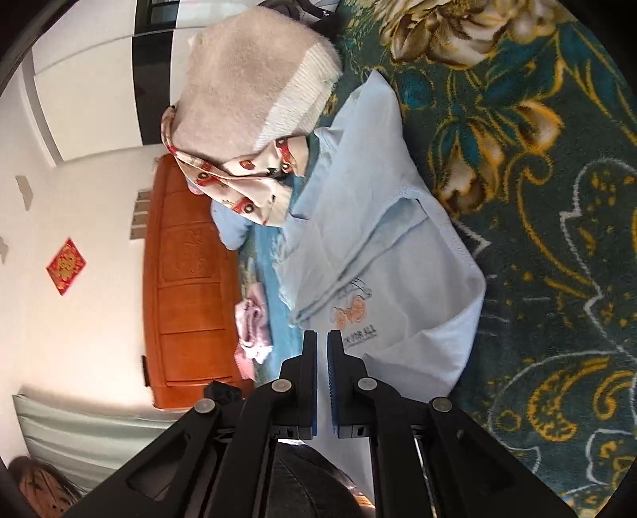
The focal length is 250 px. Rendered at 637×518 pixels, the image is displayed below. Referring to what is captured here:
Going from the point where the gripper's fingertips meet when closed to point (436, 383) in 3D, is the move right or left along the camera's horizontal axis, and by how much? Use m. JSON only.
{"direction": "right", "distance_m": 0.074}

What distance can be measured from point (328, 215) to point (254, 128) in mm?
192

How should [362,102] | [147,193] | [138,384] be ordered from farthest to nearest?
[147,193], [138,384], [362,102]

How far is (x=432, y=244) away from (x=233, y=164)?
0.36m

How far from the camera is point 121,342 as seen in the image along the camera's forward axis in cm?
106.5

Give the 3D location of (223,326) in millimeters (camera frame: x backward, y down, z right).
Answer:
(-1192, 274, -490)

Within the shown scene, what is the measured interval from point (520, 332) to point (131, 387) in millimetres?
1628

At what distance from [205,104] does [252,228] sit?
1.962 feet

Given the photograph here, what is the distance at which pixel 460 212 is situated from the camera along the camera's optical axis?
0.13m

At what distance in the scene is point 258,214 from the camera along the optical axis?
462 mm

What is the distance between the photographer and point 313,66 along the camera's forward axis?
0.736 ft

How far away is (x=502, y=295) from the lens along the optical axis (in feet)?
0.34

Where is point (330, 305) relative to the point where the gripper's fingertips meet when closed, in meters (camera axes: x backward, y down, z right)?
(-0.168, 0.002, 0.015)

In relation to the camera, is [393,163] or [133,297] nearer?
[393,163]

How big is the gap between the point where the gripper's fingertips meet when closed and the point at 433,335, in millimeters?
67

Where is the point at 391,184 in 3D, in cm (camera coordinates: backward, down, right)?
(-15.3, -6.0, 5.0)

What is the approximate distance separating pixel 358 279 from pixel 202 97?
0.36 meters

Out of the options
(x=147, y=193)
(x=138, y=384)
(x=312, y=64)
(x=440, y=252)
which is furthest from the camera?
(x=147, y=193)

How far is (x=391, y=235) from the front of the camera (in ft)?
0.59

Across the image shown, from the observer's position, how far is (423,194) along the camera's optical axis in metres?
0.14

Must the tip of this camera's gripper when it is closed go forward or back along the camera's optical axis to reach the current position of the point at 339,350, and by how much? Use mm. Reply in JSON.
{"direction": "back", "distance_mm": 26}

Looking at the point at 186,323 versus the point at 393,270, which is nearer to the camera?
the point at 393,270

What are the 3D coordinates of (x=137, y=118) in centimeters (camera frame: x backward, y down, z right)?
(-117.4, -117.1, -135.8)

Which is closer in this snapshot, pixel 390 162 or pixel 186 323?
pixel 390 162

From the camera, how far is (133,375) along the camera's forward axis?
40.59 inches

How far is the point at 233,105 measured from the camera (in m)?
0.28

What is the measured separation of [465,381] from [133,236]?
177.2 centimetres
